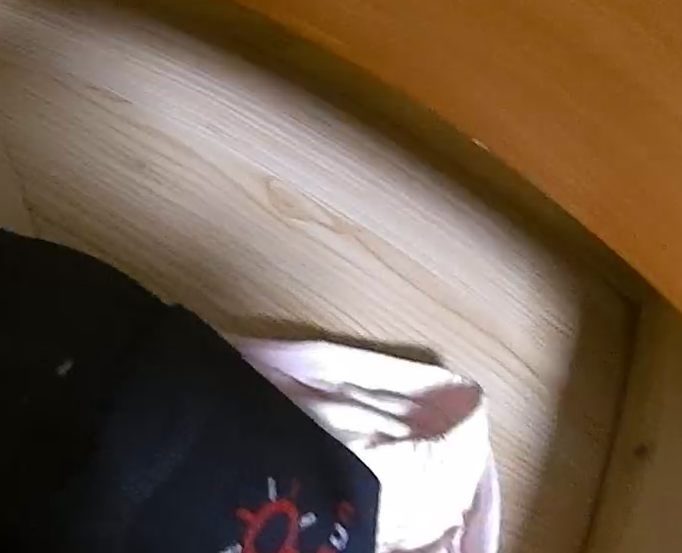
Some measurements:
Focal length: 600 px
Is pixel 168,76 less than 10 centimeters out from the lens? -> no
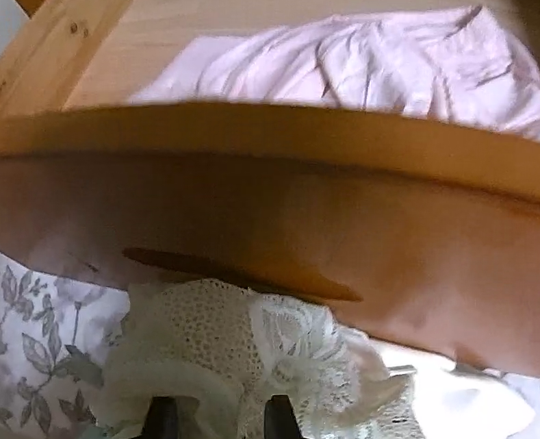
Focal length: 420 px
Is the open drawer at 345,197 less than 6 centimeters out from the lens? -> no
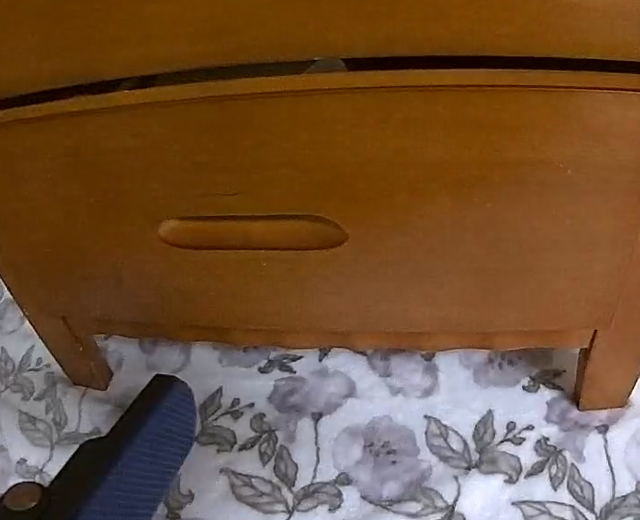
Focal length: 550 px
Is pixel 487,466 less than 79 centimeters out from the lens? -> yes
